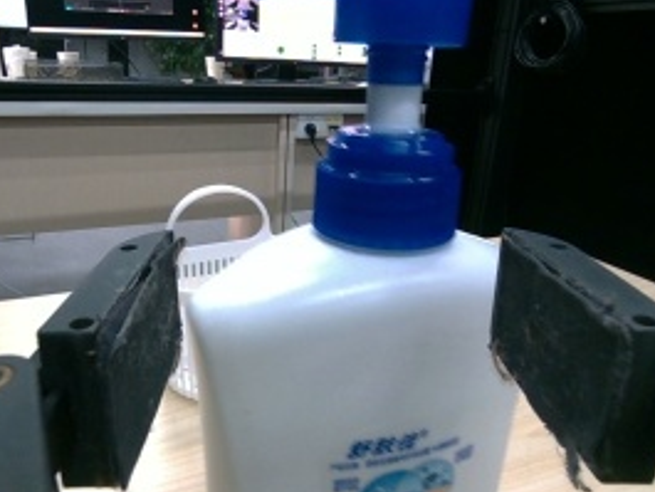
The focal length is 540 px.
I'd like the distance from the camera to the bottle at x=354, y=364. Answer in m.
0.127 m.
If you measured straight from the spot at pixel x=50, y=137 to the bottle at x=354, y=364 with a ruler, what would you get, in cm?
160.3 cm.
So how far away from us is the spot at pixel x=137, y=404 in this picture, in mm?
79 mm.
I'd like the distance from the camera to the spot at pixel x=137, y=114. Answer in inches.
61.3 in.
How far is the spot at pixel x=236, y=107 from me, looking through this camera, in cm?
121.3 cm.
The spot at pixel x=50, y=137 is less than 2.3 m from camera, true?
Yep.
